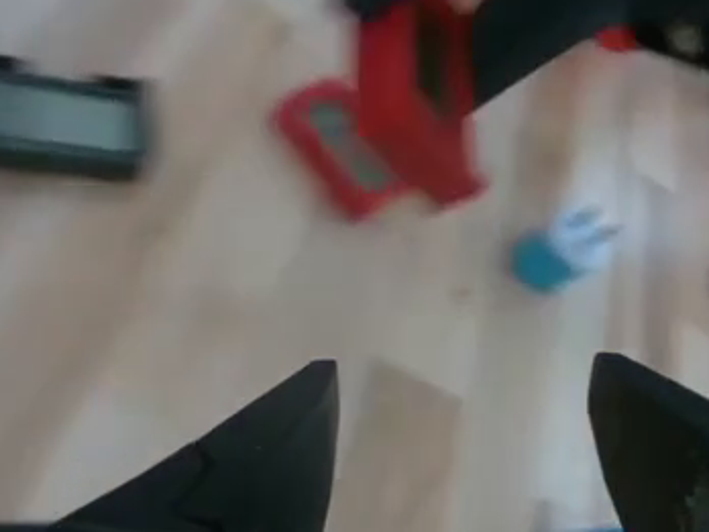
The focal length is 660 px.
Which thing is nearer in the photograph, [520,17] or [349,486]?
[520,17]

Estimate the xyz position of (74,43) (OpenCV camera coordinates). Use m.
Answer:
(-0.109, -0.087, 0.267)

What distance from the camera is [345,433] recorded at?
0.247 metres

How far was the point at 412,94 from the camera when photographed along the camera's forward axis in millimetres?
134

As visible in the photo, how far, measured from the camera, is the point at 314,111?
0.962 ft

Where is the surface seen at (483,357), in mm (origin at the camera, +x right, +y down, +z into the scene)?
(58, 41, 292)

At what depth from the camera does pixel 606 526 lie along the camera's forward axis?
0.282 m

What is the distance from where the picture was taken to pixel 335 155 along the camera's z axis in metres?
0.288

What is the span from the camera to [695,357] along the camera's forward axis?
361 millimetres

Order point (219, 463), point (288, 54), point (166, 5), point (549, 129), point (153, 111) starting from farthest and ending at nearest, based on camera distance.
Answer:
point (549, 129) → point (288, 54) → point (166, 5) → point (153, 111) → point (219, 463)

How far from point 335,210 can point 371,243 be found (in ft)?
0.070

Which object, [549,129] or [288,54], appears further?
[549,129]

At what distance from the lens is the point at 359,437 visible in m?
0.249

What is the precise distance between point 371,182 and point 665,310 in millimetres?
198

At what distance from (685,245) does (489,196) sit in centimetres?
15.8

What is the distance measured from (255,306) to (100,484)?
0.080 m

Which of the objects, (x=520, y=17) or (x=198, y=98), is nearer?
(x=520, y=17)

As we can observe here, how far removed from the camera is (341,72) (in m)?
0.328

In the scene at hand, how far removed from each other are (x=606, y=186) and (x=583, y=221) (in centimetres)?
10.0

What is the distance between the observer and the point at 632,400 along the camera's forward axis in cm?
8.7

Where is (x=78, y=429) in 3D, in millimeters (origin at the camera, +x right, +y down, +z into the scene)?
(-84, 50, 209)

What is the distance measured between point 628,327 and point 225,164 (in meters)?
0.225

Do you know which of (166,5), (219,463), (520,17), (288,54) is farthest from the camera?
(288,54)
